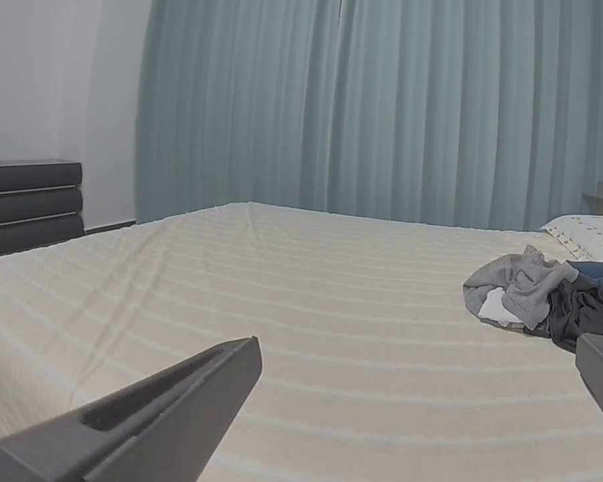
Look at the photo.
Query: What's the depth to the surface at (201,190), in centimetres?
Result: The surface at (201,190) sits about 250 cm away.
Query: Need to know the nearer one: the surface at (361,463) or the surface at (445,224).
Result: Should be the surface at (361,463).
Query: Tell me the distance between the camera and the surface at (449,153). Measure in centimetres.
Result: Looks like 173 cm.
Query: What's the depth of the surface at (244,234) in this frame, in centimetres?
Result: Its depth is about 129 cm.
